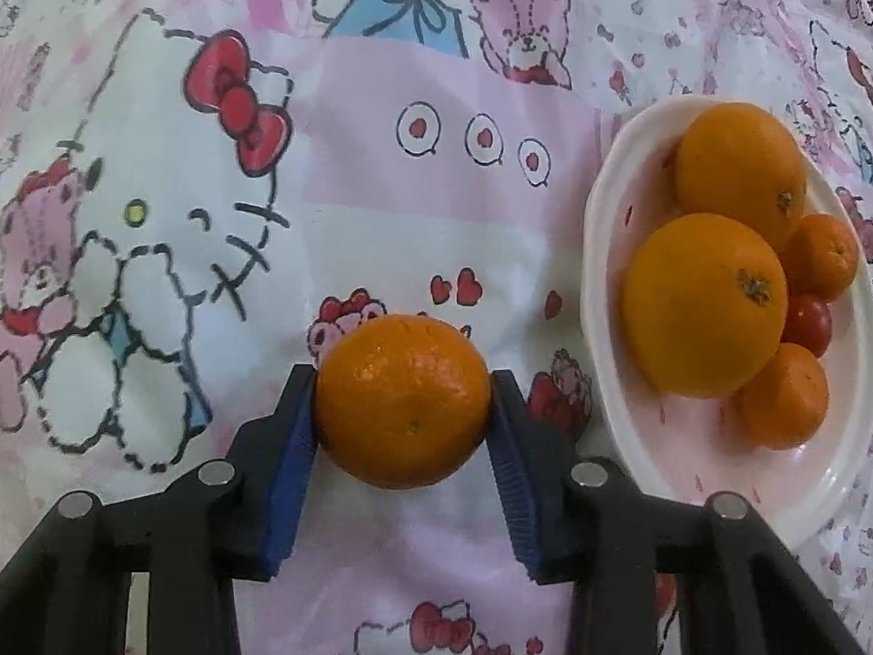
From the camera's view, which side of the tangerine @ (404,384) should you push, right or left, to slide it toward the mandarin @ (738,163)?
Left
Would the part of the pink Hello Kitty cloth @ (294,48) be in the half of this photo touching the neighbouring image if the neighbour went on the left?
Yes
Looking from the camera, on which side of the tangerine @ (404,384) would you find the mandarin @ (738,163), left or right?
Right
